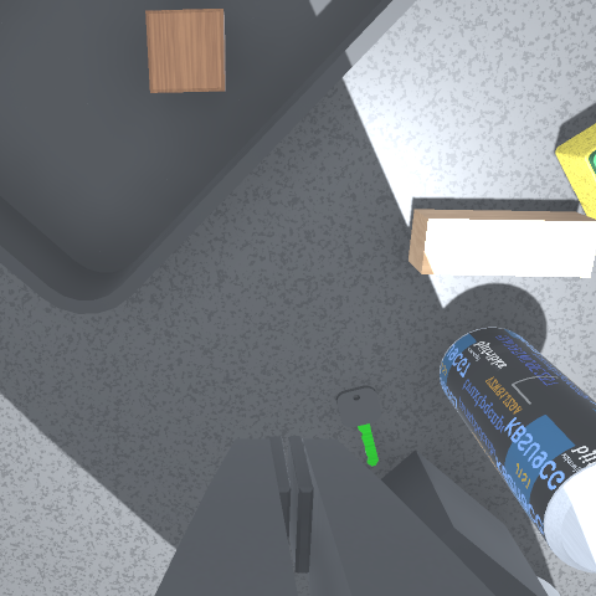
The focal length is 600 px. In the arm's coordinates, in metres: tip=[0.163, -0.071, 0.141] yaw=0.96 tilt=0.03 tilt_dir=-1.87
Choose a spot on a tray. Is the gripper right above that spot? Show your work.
Tray: at (82, 122)
Going straight down, the gripper lands at: (251, 207)
Error right in the image ~ -0.088 m
Error up in the image ~ 0.045 m
Image right, in the arm's axes = (cos(yaw), sin(yaw)) = (cos(0.96), sin(0.96)) = (0.574, 0.819)
Image up, in the arm's axes = (-sin(yaw), cos(yaw)) = (-0.819, 0.574)
Move = error right * image right + error up * image up = -0.088 * (0.574, 0.819) + 0.045 * (-0.819, 0.574) = (-0.087, -0.046) m
Goal = tip + move = (0.163, -0.071) + (-0.087, -0.046) = (0.076, -0.117) m
Distance to move = sqrt((-0.087)**2 + (-0.046)**2) = 0.098 m
Lined up (within 0.02 m)? 0.098 >= 0.02, so no
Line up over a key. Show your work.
Key: at (360, 415)
Going straight down, the gripper lands at: (251, 207)
Error right in the image ~ 0.066 m
Error up in the image ~ -0.124 m
Image right, in the arm's axes = (cos(yaw), sin(yaw)) = (cos(0.96), sin(0.96)) = (0.574, 0.819)
Image up, in the arm's axes = (-sin(yaw), cos(yaw)) = (-0.819, 0.574)
Move = error right * image right + error up * image up = 0.066 * (0.574, 0.819) + (-0.124) * (-0.819, 0.574) = (0.139, -0.017) m
Goal = tip + move = (0.163, -0.071) + (0.139, -0.017) = (0.302, -0.088) m
Distance to move = sqrt(0.139**2 + (-0.017)**2) = 0.140 m
Lined up before the move (within 0.02 m)? 0.140 >= 0.02, so no
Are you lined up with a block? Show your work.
Block: at (186, 50)
Going straight down, the gripper lands at: (251, 207)
Error right in the image ~ -0.030 m
Error up in the image ~ 0.076 m
Image right, in the arm's axes = (cos(yaw), sin(yaw)) = (cos(0.96), sin(0.96)) = (0.574, 0.819)
Image up, in the arm's axes = (-sin(yaw), cos(yaw)) = (-0.819, 0.574)
Move = error right * image right + error up * image up = -0.030 * (0.574, 0.819) + 0.076 * (-0.819, 0.574) = (-0.079, 0.019) m
Goal = tip + move = (0.163, -0.071) + (-0.079, 0.019) = (0.084, -0.052) m
Distance to move = sqrt((-0.079)**2 + 0.019**2) = 0.081 m
Lined up (within 0.02 m)? 0.081 >= 0.02, so no
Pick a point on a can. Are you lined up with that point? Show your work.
Can: at (539, 441)
Going straight down, the gripper lands at: (251, 207)
Error right in the image ~ 0.114 m
Error up in the image ~ -0.076 m
Image right, in the arm's axes = (cos(yaw), sin(yaw)) = (cos(0.96), sin(0.96)) = (0.574, 0.819)
Image up, in the arm's axes = (-sin(yaw), cos(yaw)) = (-0.819, 0.574)
Move = error right * image right + error up * image up = 0.114 * (0.574, 0.819) + (-0.076) * (-0.819, 0.574) = (0.128, 0.050) m
Goal = tip + move = (0.163, -0.071) + (0.128, 0.050) = (0.291, -0.021) m
Distance to move = sqrt(0.128**2 + 0.050**2) = 0.137 m
Lined up (within 0.02 m)? 0.137 >= 0.02, so no
